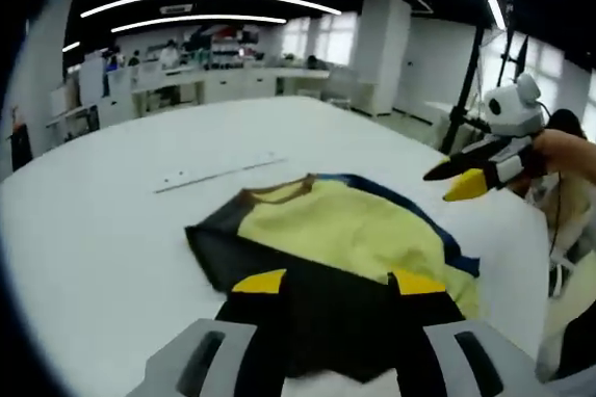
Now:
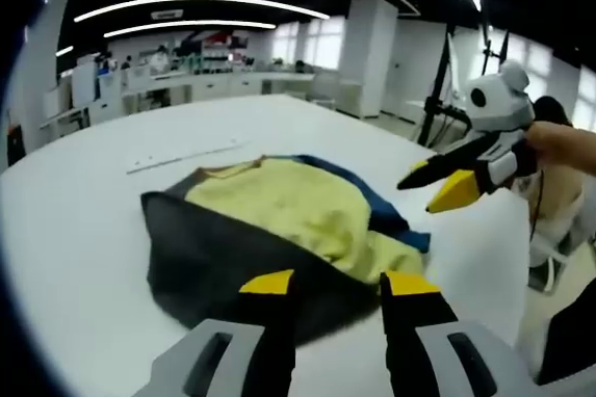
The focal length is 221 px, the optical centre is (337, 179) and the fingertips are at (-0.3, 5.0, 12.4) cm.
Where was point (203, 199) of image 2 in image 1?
[260, 231]
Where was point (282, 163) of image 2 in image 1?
[334, 186]
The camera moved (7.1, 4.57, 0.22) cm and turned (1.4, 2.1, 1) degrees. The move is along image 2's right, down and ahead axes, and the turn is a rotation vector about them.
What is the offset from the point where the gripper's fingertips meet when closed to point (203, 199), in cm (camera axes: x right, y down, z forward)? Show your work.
In image 1: (260, 231)
Lens distortion: too large to triangulate
Depth ≈ 24.9 cm
Right of the camera ≈ -17.5 cm
Down from the camera ≈ 2.6 cm
From the fingertips = (right, down, depth) − fingertips = (-17.5, 2.6, 24.9) − (-0.3, 5.0, 12.4) = (-17.2, -2.4, 12.5) cm
Is that point where the fingertips would close? no
